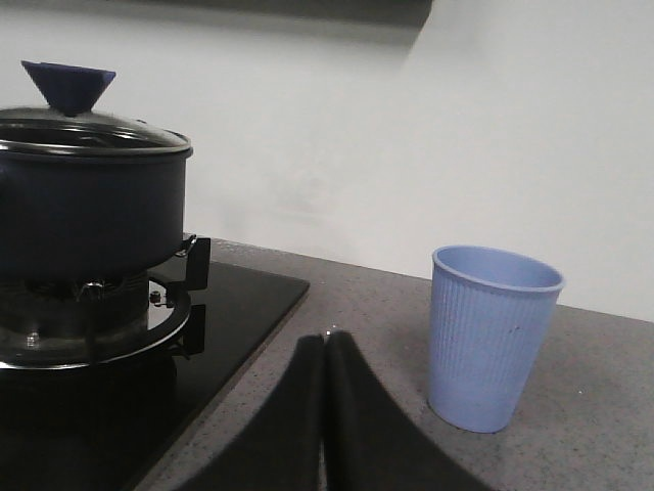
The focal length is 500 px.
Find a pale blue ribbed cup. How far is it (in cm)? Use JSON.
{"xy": [494, 296], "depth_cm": 28.3}
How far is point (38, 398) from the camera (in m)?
0.303
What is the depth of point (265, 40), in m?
0.585
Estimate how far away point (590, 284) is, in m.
0.573
